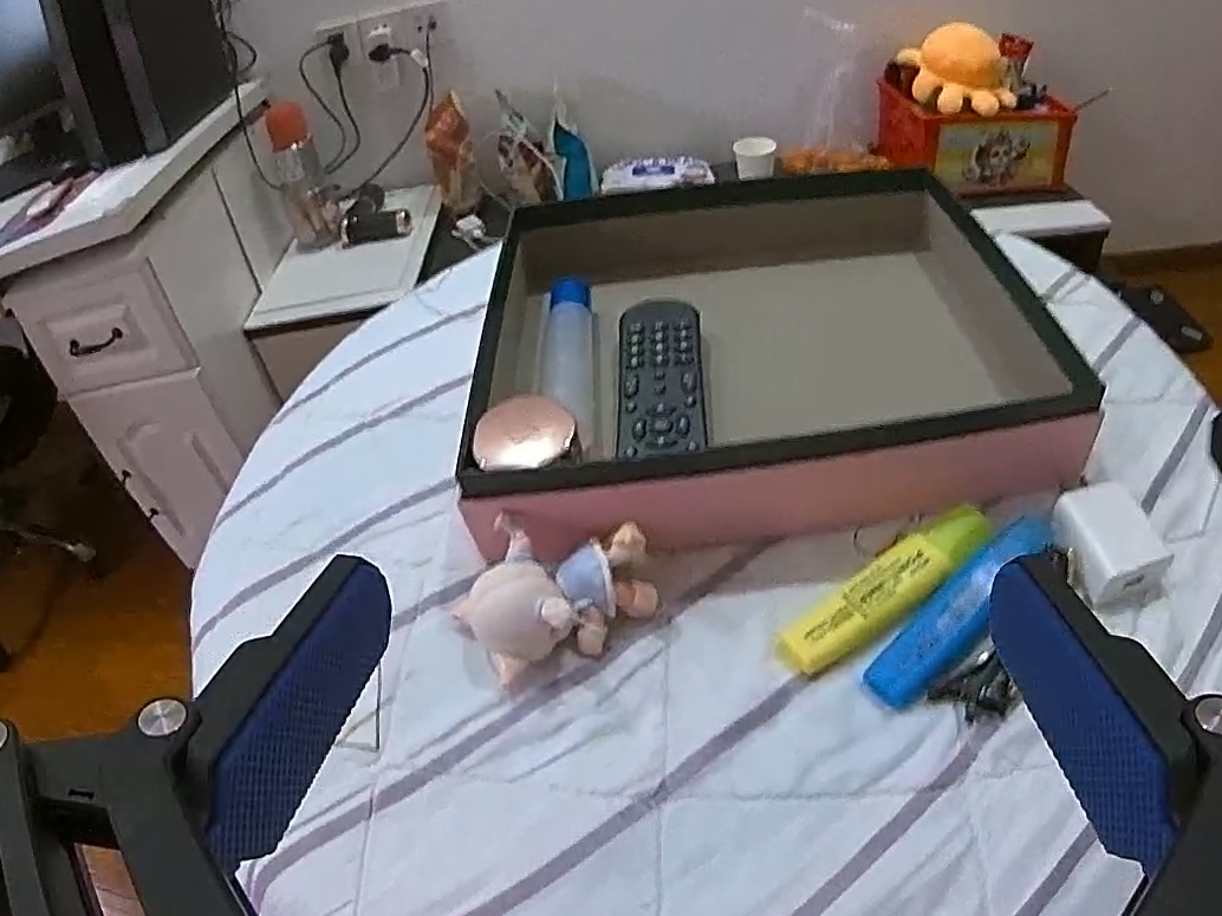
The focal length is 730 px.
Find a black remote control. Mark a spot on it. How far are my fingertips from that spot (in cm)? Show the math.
Where the fingertips would meet: at (683, 540), depth ≈ 13.1 cm
Black remote control: at (661, 381), depth ≈ 36.6 cm
Forward = object depth − fingertip depth = 36.6 − 13.1 = 23.5 cm
Right of the fingertips ≈ -1.1 cm
Down from the fingertips ≈ -1.9 cm
Straight-line distance = √(forward² + right² + down²) = √(23.5² + (-1.1)² + (-1.9)²) = 23.6 cm
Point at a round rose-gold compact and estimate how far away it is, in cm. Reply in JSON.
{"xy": [527, 434], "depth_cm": 29.3}
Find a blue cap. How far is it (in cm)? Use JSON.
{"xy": [570, 294], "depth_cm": 42.1}
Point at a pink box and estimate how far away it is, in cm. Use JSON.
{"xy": [785, 497], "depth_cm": 29.1}
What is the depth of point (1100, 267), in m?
1.214
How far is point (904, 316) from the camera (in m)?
0.420
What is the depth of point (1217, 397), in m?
1.281
